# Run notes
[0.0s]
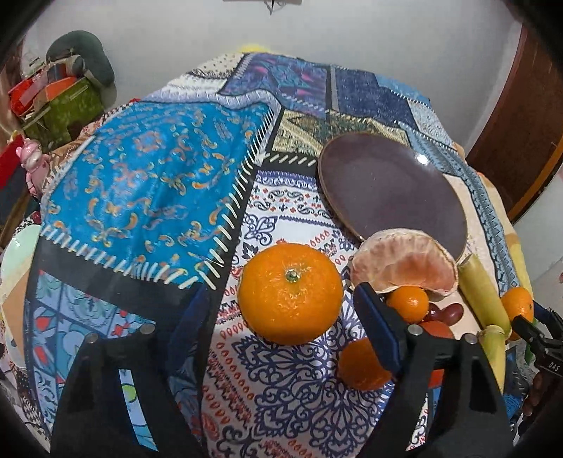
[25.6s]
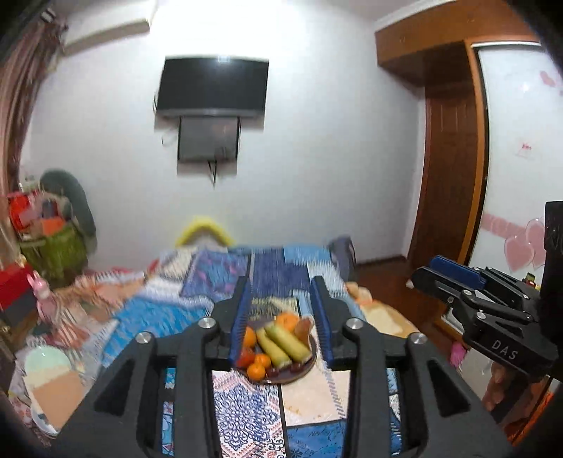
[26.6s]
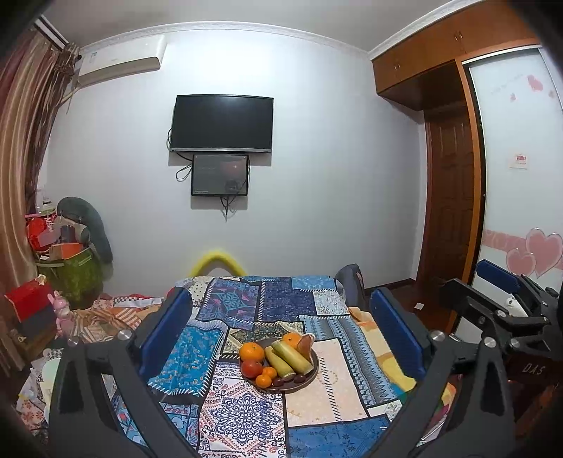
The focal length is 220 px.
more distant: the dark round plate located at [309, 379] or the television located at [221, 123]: the television
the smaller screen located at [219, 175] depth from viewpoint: 1395 millimetres
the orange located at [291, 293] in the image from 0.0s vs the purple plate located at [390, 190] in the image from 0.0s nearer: the orange
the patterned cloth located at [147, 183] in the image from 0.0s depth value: 162 millimetres
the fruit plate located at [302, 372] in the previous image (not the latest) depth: 355 millimetres
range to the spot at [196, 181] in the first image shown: 188 millimetres
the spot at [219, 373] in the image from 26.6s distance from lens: 413 millimetres
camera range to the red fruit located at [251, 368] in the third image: 396 millimetres
